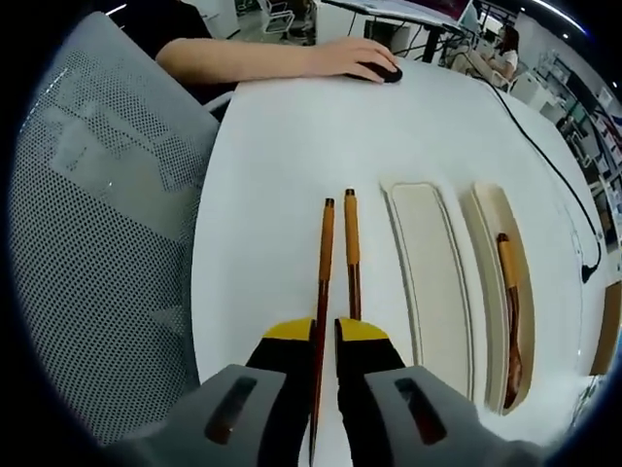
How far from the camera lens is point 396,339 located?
124 millimetres

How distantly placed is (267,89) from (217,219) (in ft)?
0.679

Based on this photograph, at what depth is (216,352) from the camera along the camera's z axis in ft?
0.387

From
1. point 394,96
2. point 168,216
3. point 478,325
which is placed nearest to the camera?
point 478,325

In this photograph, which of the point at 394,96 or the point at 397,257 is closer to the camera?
the point at 397,257

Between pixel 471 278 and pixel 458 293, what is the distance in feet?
0.067

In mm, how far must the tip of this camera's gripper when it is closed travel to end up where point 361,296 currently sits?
20

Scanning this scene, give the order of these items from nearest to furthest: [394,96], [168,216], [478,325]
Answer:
[478,325], [168,216], [394,96]

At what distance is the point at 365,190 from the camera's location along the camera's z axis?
171 mm

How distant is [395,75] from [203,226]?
32.6 centimetres

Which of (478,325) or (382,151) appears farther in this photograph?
(382,151)

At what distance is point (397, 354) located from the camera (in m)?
0.069

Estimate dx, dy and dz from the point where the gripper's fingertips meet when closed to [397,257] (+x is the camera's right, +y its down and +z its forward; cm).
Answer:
(4.7, -3.2, 2.0)

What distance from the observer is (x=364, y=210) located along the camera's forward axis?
0.163m

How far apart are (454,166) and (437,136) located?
0.047 m

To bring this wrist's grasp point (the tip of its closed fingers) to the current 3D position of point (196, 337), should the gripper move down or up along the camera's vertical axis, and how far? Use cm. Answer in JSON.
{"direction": "down", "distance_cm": 3.1}

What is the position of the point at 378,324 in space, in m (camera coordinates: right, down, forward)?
(0.040, 0.069, 0.129)

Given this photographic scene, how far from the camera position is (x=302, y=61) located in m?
0.228

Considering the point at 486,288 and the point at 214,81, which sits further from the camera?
the point at 214,81

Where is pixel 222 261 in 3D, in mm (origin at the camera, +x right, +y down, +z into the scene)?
(-78, 27, 146)

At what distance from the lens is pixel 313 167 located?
180mm

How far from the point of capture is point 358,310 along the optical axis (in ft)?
0.430

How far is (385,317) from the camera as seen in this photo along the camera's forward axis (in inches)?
5.14

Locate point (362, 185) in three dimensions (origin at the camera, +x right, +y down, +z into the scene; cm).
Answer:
(3.6, -3.6, 17.3)

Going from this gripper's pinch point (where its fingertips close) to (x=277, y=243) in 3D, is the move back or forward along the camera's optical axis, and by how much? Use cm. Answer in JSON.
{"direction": "forward", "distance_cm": 2.5}

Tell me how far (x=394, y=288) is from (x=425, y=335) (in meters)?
0.046

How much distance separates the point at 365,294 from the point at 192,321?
135 millimetres
